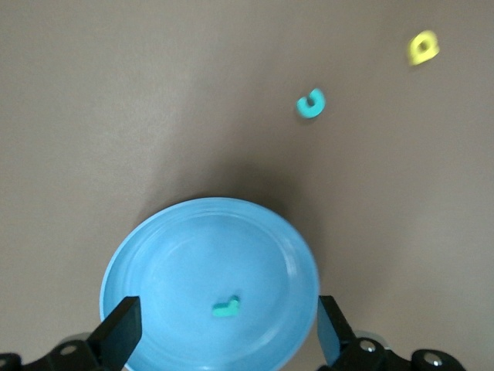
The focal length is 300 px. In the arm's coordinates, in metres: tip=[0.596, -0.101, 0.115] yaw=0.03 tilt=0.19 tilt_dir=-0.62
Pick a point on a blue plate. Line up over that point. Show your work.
Blue plate: at (221, 272)
Where the gripper would land: (219, 231)
Error right in the picture ≈ 0.000 m
Error up in the picture ≈ -0.042 m
Picture right, in the arm's axes = (cos(yaw), sin(yaw)) = (cos(0.03), sin(0.03)) = (1.000, 0.030)
Picture up, in the arm's axes = (-sin(yaw), cos(yaw)) = (-0.030, 1.000)
Move = error right × picture right + error up × picture up = 0.000 × (1.000, 0.030) + (-0.042) × (-0.030, 1.000) = (0.001, -0.042) m
Goal = tip + move = (0.596, -0.101) + (0.001, -0.042) = (0.597, -0.143) m
Distance to move = √(0.001² + (-0.042)²) = 0.042 m
Lined up before the move (within 0.02 m)? 0.042 ≥ 0.02, so no
